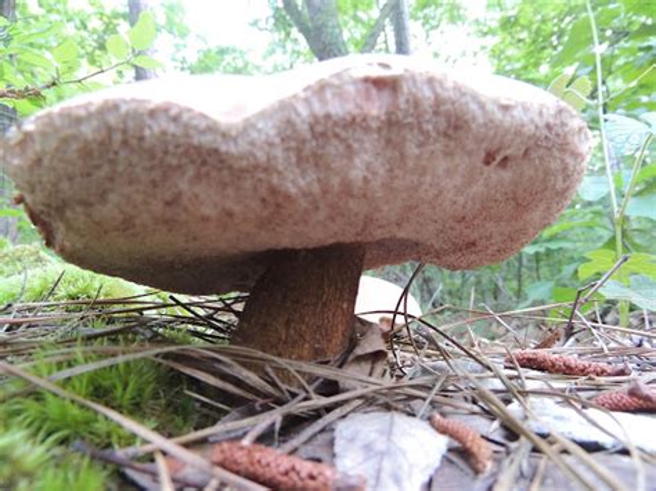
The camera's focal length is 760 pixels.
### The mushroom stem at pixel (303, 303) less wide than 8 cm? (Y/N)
Y

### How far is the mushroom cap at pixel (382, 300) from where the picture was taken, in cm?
34.4

